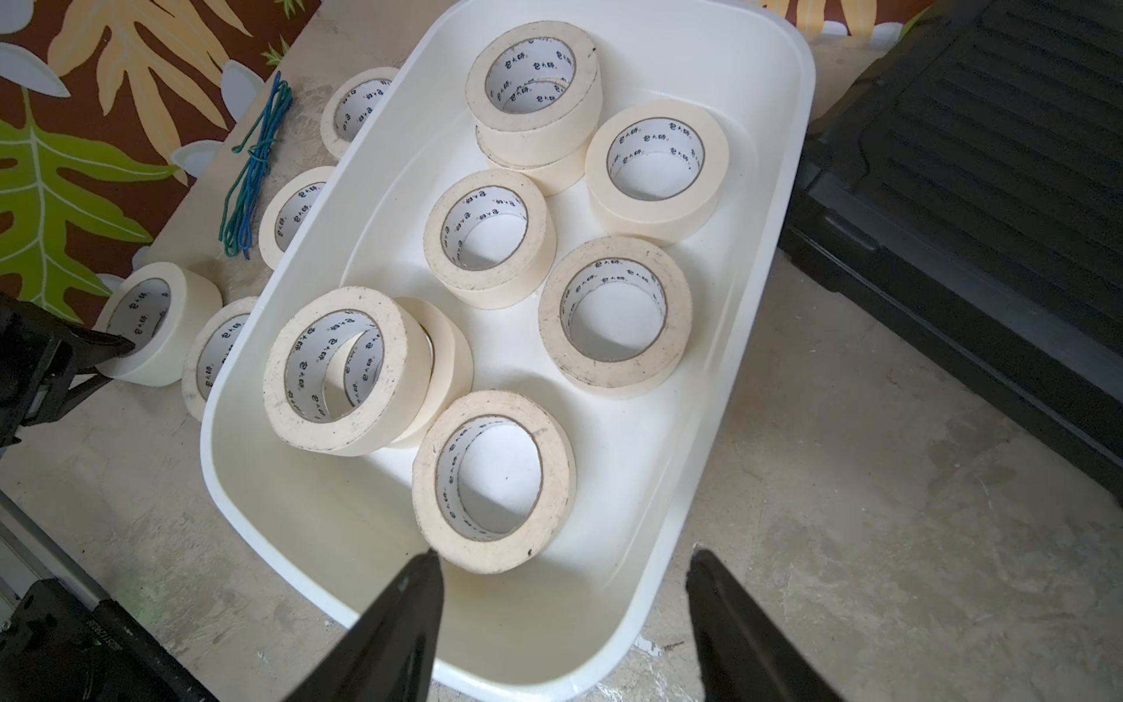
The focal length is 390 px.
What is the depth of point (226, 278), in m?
0.438
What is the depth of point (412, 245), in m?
0.391
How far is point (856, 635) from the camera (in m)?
0.247
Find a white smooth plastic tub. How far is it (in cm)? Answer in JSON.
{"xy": [540, 627], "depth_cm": 24.1}
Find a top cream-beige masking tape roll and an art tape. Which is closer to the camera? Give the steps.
Top cream-beige masking tape roll: pixel (165, 300), depth ≈ 41.4 cm
Art tape: pixel (614, 259), depth ≈ 31.2 cm
Comparison: 31.2 < 41.4
Answer: art tape
